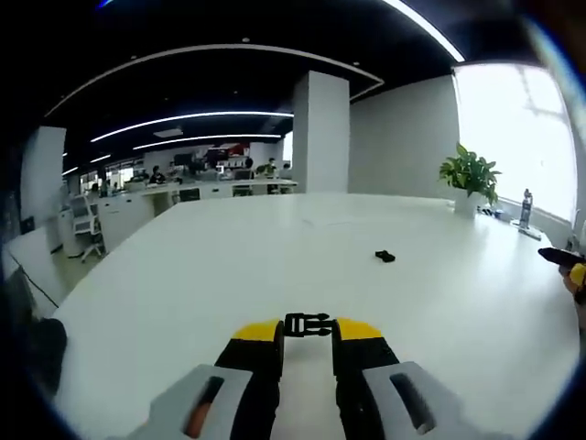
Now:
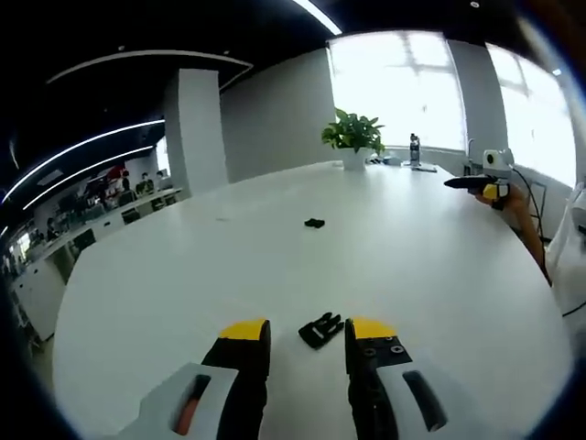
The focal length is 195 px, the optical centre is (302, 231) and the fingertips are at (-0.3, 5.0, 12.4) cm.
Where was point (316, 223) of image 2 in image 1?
[386, 256]
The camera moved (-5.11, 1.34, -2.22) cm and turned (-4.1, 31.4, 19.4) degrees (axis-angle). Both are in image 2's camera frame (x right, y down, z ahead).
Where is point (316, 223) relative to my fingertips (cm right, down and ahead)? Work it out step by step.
Match in image 1: (386, 256)
Lens distortion: too large to triangulate
Estimated depth ≈ 31.1 cm
Right of the camera = (x - centre x) × depth / focal length = (316 - 302) × 31.1 / 195 = 2.2 cm
Down from the camera = (y - centre y) × depth / focal length = (223 - 231) × 31.1 / 195 = -1.3 cm
From the fingertips = (right, down, depth) - fingertips = (2.2, -1.3, 31.1) - (-0.3, 5.0, 12.4) = (2.5, -6.3, 18.7) cm
Between the fingers? no
